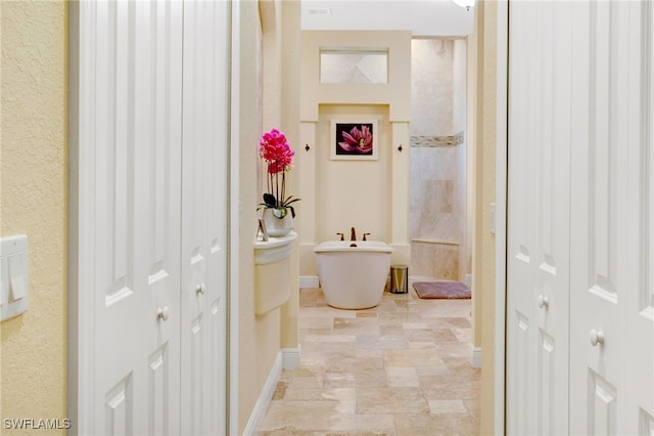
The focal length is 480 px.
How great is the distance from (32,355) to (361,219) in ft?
17.4

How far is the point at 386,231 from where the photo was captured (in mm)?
5934

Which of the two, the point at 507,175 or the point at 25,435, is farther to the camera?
the point at 507,175

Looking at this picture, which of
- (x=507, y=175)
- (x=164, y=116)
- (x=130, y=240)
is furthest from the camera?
(x=507, y=175)

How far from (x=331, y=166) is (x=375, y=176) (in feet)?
1.83

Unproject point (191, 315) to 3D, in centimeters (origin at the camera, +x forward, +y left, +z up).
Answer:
(151, 43, -31)

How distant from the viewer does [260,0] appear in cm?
268

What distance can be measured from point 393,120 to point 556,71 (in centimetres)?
446

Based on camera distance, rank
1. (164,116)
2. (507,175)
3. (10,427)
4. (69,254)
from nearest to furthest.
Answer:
(10,427), (69,254), (164,116), (507,175)

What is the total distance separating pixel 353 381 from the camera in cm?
298

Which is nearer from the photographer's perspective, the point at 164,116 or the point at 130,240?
the point at 130,240

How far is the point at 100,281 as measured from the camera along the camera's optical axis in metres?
0.90

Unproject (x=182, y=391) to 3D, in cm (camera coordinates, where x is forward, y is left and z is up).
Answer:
(144, 43, -52)

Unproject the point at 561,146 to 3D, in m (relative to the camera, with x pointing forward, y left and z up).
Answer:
(1.29, -0.63, 0.19)

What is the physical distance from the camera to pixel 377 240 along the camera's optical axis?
19.5 ft

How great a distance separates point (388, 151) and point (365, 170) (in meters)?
0.36

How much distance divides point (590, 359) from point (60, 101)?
1232mm

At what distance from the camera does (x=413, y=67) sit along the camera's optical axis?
6645 mm

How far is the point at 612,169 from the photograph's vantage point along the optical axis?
40.5 inches

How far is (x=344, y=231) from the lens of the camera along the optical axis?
5.96 m

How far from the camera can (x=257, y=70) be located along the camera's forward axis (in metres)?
2.49

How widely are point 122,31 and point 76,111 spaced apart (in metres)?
0.27

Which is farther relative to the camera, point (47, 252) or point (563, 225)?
point (563, 225)
